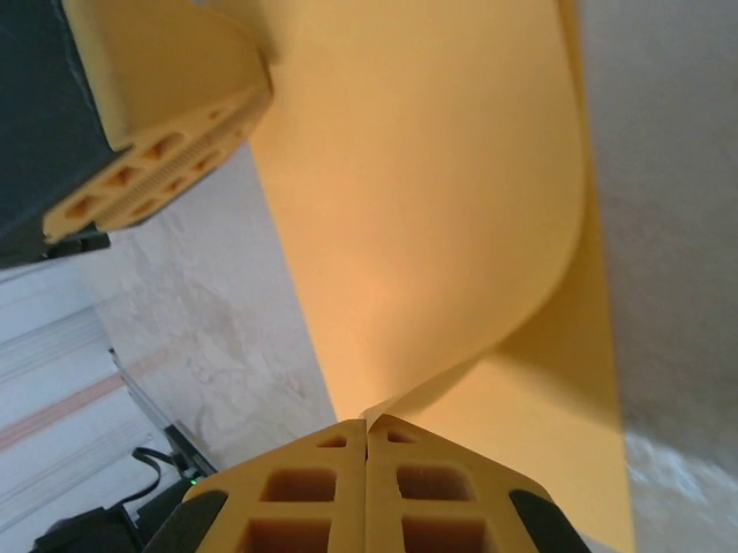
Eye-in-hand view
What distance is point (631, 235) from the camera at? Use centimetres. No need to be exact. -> 7 cm.
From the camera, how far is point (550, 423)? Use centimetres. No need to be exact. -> 10 cm.
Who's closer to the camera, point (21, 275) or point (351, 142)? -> Point (351, 142).
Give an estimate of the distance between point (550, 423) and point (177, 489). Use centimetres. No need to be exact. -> 44 cm.
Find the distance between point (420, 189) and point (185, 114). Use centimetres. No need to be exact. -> 5 cm.
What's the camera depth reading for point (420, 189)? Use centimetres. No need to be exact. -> 10 cm.
